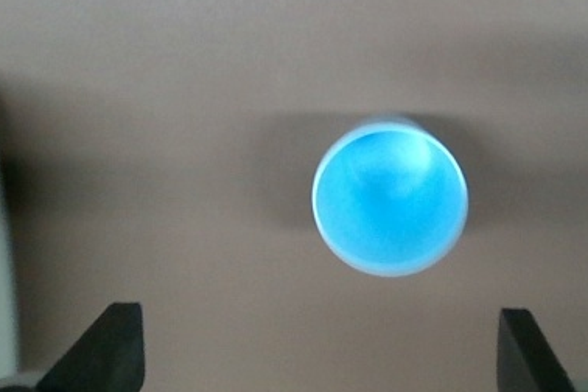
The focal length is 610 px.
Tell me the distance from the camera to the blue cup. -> approximately 38.0 cm
